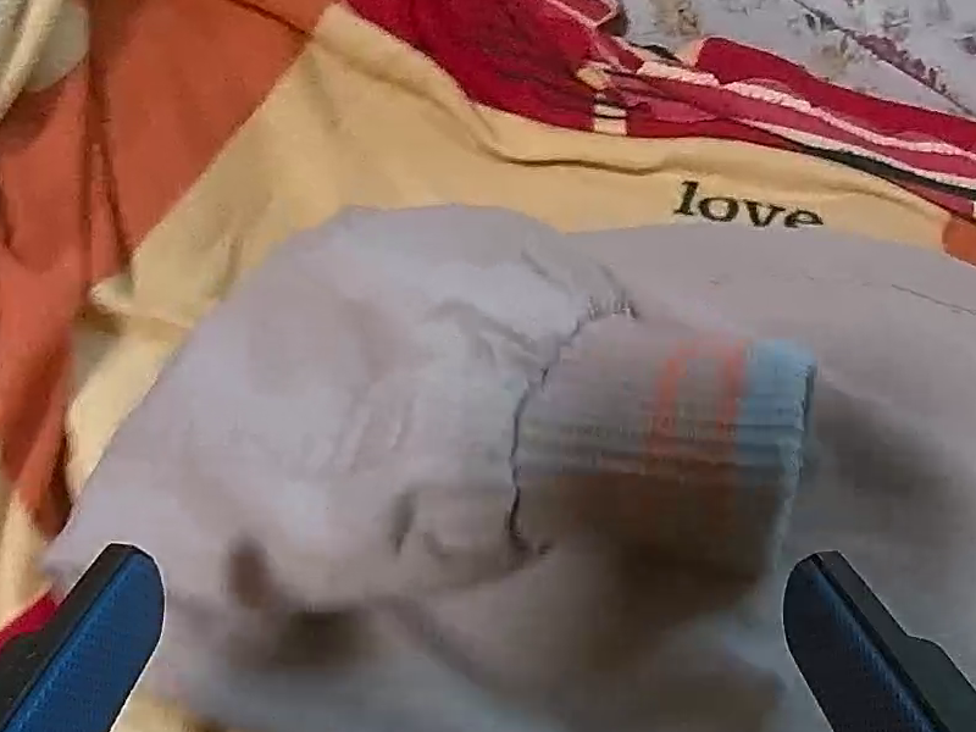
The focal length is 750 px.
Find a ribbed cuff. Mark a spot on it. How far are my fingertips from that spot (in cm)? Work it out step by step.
Where the fingertips would meet: at (470, 555), depth: about 13.1 cm
Ribbed cuff: at (667, 442), depth: about 11.9 cm
Forward = object depth - fingertip depth = 11.9 - 13.1 = -1.2 cm
Right of the fingertips: about 3.2 cm
Down from the fingertips: about -2.1 cm
Straight-line distance = sqrt(forward^2 + right^2 + down^2) = sqrt((-1.2)^2 + 3.2^2 + (-2.1)^2) = 4.0 cm
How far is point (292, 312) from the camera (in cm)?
15.6
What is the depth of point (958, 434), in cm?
15.2
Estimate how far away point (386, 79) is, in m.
0.26
